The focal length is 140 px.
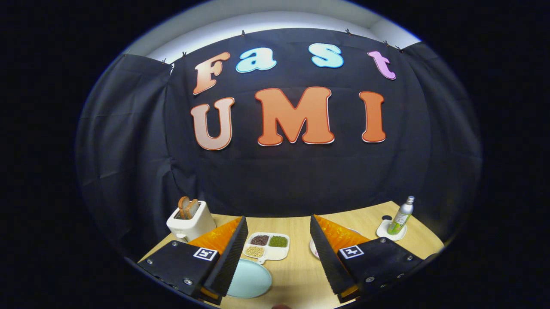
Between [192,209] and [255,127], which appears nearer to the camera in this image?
[192,209]

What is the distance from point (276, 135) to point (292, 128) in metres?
0.084

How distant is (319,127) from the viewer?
61.0 cm

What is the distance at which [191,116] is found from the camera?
692 mm

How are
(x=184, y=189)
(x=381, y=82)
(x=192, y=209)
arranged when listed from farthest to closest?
(x=184, y=189), (x=381, y=82), (x=192, y=209)

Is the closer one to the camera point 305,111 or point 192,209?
point 192,209

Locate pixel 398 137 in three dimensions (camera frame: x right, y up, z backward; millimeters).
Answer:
(673, 142, -568)

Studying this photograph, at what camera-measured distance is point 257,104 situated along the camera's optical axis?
0.619 metres

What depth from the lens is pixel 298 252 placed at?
395 millimetres

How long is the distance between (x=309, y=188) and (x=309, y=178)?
63 millimetres

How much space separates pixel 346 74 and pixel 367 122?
0.992 feet

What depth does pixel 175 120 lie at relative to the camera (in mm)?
681

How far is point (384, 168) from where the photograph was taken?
2.066ft

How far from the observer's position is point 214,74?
60.4cm

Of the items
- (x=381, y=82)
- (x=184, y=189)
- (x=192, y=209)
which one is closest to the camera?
(x=192, y=209)

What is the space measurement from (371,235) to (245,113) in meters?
0.849

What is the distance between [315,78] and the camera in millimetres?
554

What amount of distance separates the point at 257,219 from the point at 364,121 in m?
0.776

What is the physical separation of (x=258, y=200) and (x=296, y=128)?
1.586 ft

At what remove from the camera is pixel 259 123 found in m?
0.643

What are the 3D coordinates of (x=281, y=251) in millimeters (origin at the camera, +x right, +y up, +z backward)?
(10, -370, -397)

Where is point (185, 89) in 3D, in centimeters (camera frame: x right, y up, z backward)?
(-60.1, 52.7, -64.6)

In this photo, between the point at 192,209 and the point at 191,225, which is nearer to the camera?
the point at 191,225
